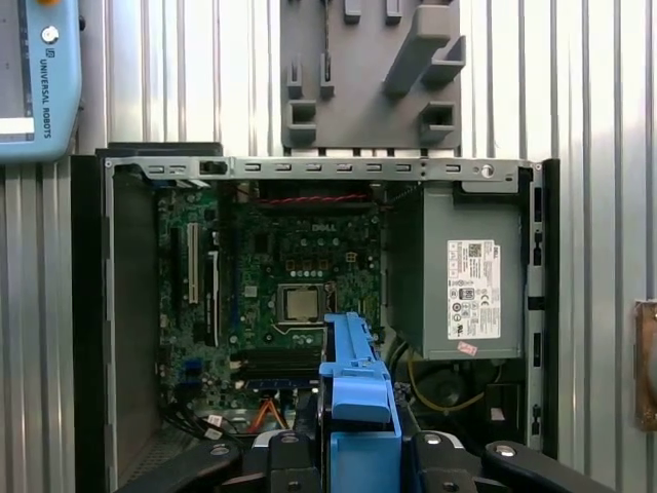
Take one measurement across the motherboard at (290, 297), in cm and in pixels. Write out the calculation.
Real span ~ 24.1 cm
Edges: (160, 299), (380, 297)
Span in the image = sqrt((380 - 160)**2 + (299 - 297)**2) = 220 px
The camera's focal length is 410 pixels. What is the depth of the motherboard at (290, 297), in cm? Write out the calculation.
Depth = focal length * real span / span in the image = 410 * 24.1 / 220 = 44.9 cm
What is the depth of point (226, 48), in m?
0.46
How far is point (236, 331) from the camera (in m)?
0.45
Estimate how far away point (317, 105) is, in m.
0.46
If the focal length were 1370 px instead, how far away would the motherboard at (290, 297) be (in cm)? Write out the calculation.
Depth = focal length * real span / span in the image = 1370 * 24.1 / 220 = 150.1 cm
